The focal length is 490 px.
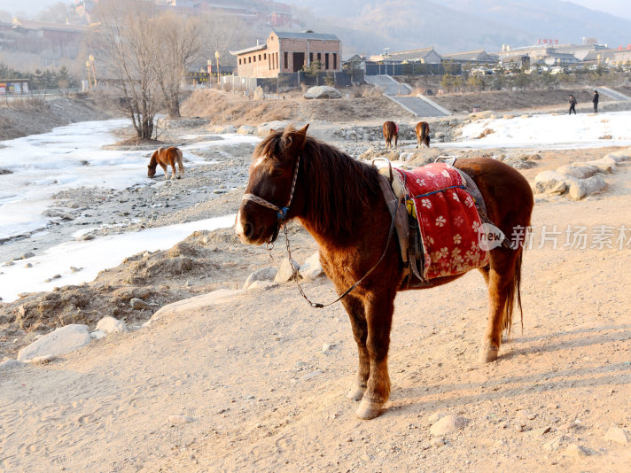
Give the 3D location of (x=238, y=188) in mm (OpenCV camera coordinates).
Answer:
(-2341, -1477, 14897)

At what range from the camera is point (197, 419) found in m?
3.80

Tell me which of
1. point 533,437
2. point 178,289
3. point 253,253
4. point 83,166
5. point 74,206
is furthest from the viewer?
point 83,166

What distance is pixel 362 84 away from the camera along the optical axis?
158 ft

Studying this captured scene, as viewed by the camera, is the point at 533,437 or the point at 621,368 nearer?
the point at 533,437

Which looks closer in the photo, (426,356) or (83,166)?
(426,356)

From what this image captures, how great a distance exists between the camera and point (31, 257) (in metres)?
9.57

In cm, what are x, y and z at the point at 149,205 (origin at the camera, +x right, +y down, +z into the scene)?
(-476, -90, 1399)

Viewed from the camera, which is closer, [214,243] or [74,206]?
[214,243]

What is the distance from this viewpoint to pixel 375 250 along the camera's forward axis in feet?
10.4

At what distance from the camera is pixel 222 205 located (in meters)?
12.9

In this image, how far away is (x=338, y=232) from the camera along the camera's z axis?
122 inches

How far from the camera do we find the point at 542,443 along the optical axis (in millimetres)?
2557

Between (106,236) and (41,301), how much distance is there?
14.7 feet

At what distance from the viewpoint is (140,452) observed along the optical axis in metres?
3.46

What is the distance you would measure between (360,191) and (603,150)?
1763cm

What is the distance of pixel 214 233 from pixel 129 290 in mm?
2985

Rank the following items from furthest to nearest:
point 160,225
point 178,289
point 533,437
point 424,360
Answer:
point 160,225, point 178,289, point 424,360, point 533,437

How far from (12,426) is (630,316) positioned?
5.25 meters

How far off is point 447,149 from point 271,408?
19.3 meters

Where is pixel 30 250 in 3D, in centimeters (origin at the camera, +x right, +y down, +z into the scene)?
(-589, 28, 1012)

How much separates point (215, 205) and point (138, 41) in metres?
22.9

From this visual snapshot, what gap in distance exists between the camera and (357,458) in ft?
9.37
